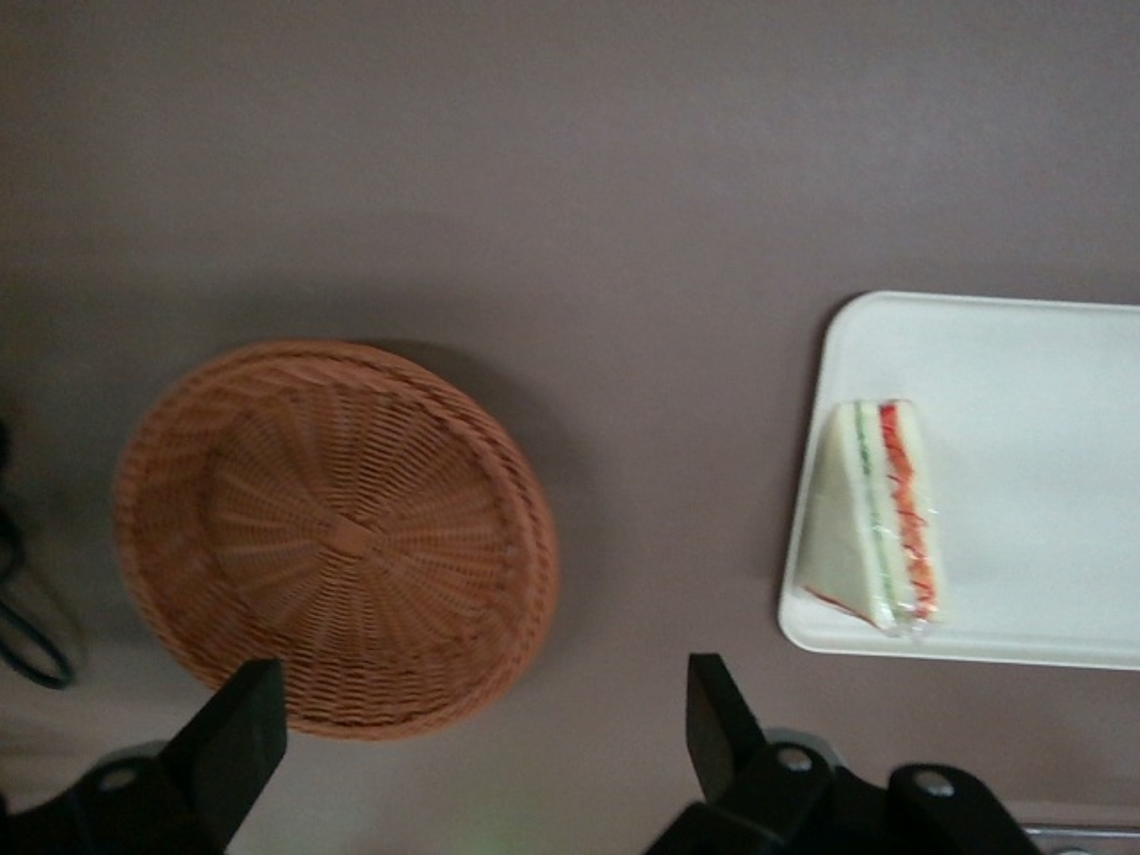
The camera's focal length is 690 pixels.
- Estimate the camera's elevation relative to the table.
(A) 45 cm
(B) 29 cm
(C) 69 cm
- A
